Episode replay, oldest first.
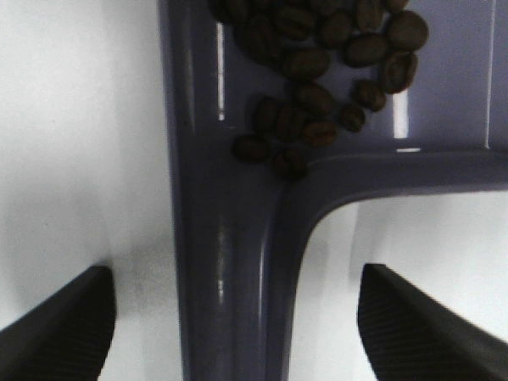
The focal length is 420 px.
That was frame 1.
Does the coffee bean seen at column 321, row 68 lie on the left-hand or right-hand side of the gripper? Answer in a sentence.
For the coffee bean seen at column 321, row 68, it's right.
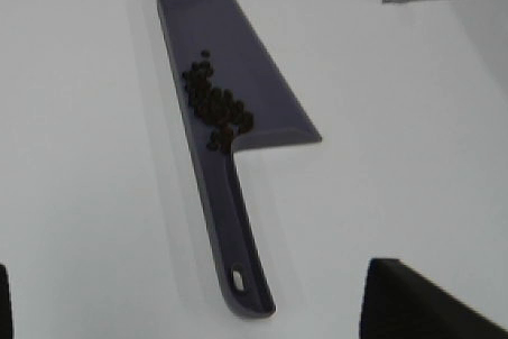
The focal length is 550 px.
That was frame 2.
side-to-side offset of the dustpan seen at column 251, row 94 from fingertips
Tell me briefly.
6.5 centimetres to the right, more or less.
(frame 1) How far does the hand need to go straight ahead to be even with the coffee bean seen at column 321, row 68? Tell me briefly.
2.0 centimetres more.
